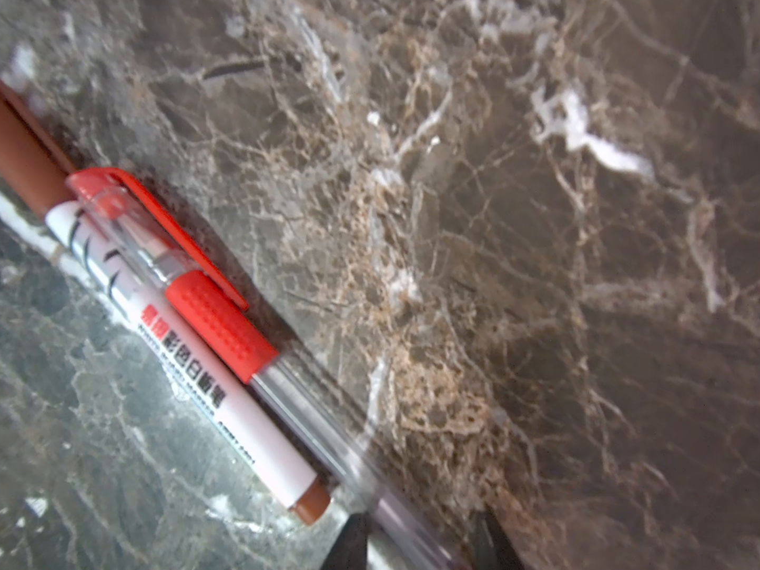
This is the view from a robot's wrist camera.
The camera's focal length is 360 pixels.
Specify the displacement of the fingertips to the brown cap located at <311, 506>, resolved along the gripper's left-right, up-down and forward-back axes.

left: 2.7 centimeters, down: 0.0 centimeters, back: 0.0 centimeters

Where is the marker located at <23, 153> vertically relative to where my hand is pointing, in the wrist camera image?

up: 7.8 centimeters

How far must the end effector move forward until its tips are level with the marker located at <23, 153>?

3.6 centimeters

Left or right: where is the marker located at <23, 153> relative to the jaws?

left

